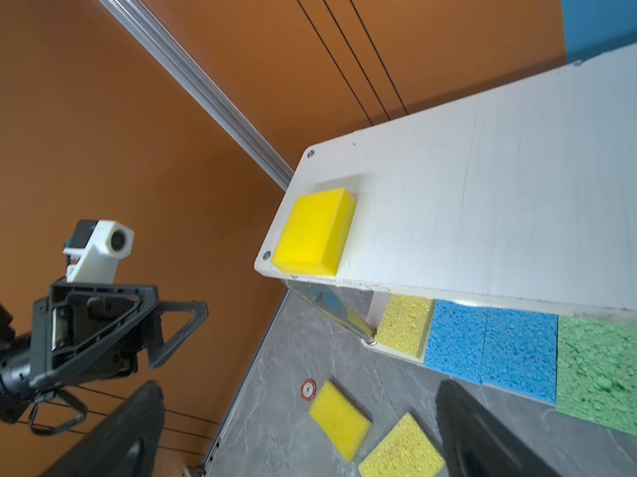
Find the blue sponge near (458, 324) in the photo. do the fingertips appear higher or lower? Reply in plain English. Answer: In the photo, the fingertips appear lower than the blue sponge near (458, 324).
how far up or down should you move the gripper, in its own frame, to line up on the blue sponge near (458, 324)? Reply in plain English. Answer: For the arm to point straight at the blue sponge near (458, 324), its up/down shift in gripper coordinates is 23.4 cm down.
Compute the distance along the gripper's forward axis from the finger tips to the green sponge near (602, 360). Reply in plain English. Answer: Estimated 16.5 cm.
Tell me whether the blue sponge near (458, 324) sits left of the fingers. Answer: No.
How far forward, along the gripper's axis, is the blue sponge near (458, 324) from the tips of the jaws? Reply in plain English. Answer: About 27.1 cm.
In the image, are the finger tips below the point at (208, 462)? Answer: No.
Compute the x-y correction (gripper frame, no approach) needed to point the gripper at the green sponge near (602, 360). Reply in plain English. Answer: The gripper should go 34.1 cm to the right and 18.4 cm down.
